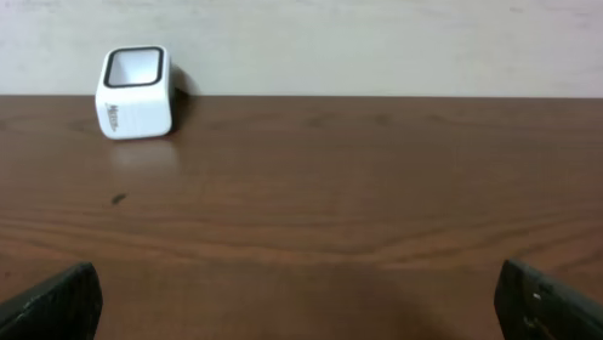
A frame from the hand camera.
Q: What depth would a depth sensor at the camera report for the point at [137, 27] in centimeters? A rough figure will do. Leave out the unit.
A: 56
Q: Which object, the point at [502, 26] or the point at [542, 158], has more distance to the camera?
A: point at [502, 26]
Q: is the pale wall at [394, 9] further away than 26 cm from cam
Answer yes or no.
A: Yes
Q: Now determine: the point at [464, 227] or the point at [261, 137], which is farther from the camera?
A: point at [261, 137]
